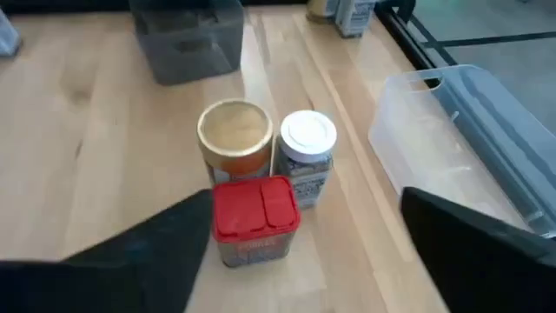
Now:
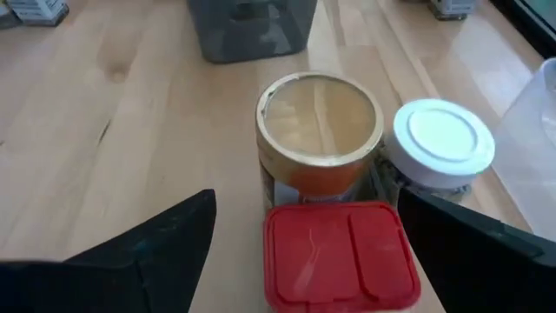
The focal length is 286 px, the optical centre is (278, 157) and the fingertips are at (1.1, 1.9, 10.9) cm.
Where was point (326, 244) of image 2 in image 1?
[247, 202]
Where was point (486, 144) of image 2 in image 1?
[332, 135]
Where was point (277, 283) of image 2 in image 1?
[218, 227]
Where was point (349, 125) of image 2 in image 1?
[254, 131]
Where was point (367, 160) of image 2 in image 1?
[266, 150]
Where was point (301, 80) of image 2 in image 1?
[223, 105]
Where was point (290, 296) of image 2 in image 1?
[226, 232]
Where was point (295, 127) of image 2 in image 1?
[222, 135]
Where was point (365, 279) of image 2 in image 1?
[268, 218]
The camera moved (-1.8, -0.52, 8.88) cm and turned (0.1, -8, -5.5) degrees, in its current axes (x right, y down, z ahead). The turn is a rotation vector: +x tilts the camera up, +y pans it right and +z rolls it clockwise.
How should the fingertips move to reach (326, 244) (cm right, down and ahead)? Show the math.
In image 1: (247, 202)
Lens distortion: small
With the camera's turn undone = (247, 202) rotated by (-0.1, 8, 5.5) degrees = (283, 201)
Shift in x = 283 − 326 = -43 px
Pixels from centre = 283 − 278 = 5 px
Depth = (focal length × move right − pixels from centre × move ahead) ÷ shift = (286 × (-1.8) − 5 × 8.88) ÷ (-43) = (-514.8 − 44.4) ÷ (-43) = -559.2 ÷ (-43) = 13.0 cm
Right of the camera = (x − centre x) × depth ÷ focal length = (326 − 278) × 13.0 ÷ 286 = 2.2 cm
Down from the camera = (y − centre y) × depth ÷ focal length = (244 − 157) × 13.0 ÷ 286 = 4.0 cm
From the fingertips = (right, down, depth) − fingertips = (2.2, 4.0, 13.0) − (1.1, 1.9, 10.9) = (1.1, 2.1, 2.1) cm
Between the fingers? no
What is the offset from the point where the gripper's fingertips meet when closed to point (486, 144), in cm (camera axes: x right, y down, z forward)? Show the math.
In image 1: (332, 135)
Lens distortion: small
With the camera's turn undone = (332, 135) rotated by (-0.1, 8, 5.5) degrees = (377, 142)
Shift in x = 377 − 486 = -109 px
Pixels from centre = 377 − 278 = 99 px
Depth = (focal length × move right − pixels from centre × move ahead) ÷ shift = (286 × (-1.8) − 99 × 8.88) ÷ (-109) = (-514.8 − 879.12) ÷ (-109) = -1393.92 ÷ (-109) = 12.8 cm
Right of the camera = (x − centre x) × depth ÷ focal length = (486 − 278) × 12.8 ÷ 286 = 9.3 cm
Down from the camera = (y − centre y) × depth ÷ focal length = (144 − 157) × 12.8 ÷ 286 = -0.6 cm
From the fingertips = (right, down, depth) − fingertips = (9.3, -0.6, 12.8) − (1.1, 1.9, 10.9) = (8.2, -2.5, 1.9) cm
Between the fingers? no
